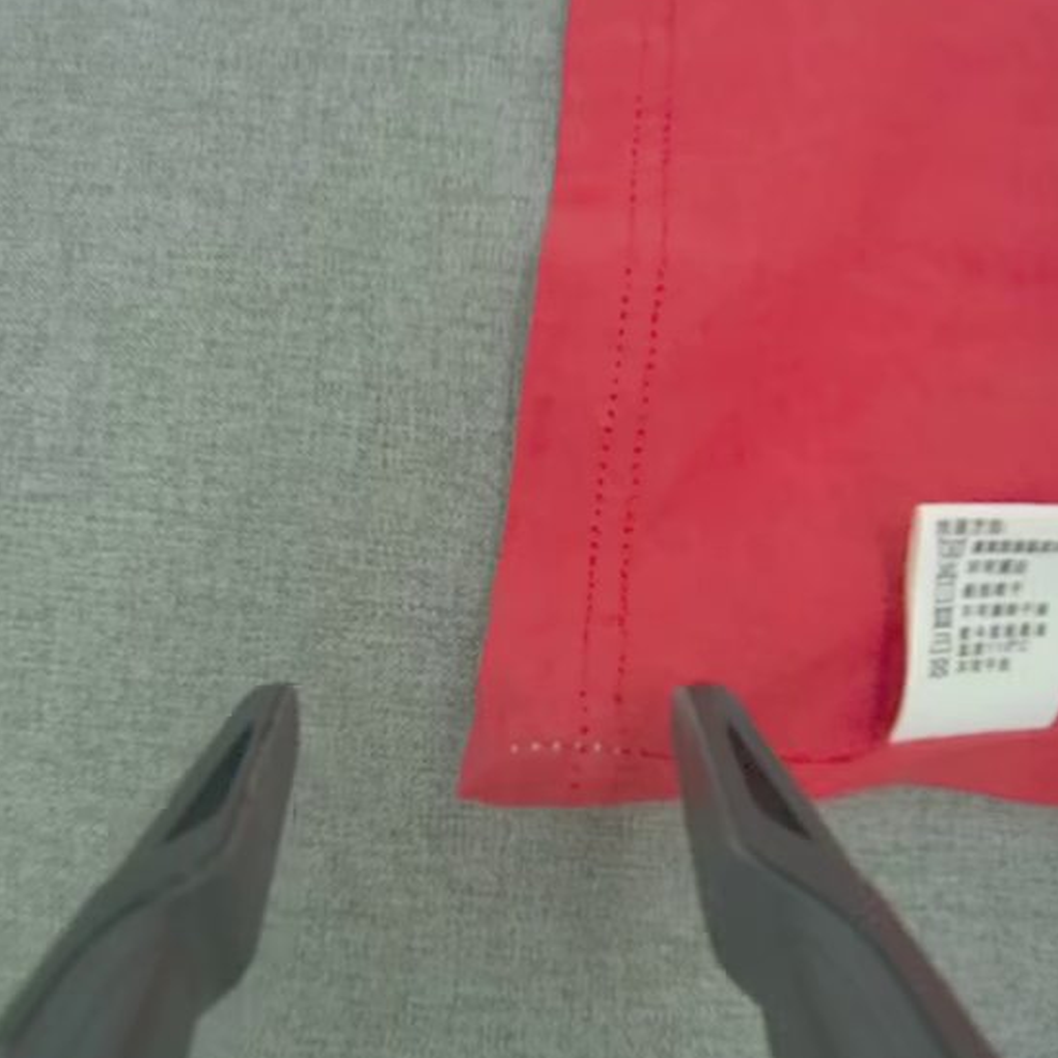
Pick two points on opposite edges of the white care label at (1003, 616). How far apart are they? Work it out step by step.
Actual size: about 3.0 cm
Edge pixels: (992, 732), (1015, 505)
Size in pixels = sqrt((1015 - 992)^2 + (732 - 505)^2) = 228 px
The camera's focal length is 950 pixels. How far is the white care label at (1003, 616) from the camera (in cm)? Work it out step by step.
Depth = focal length * actual size / size in pixels = 950 * 3.0 / 228 = 12.5 cm
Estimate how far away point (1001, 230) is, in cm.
14.5
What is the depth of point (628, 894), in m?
0.132
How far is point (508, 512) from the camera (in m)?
0.134
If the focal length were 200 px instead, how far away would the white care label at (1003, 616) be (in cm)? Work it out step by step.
Depth = focal length * actual size / size in pixels = 200 * 3.0 / 228 = 2.6 cm
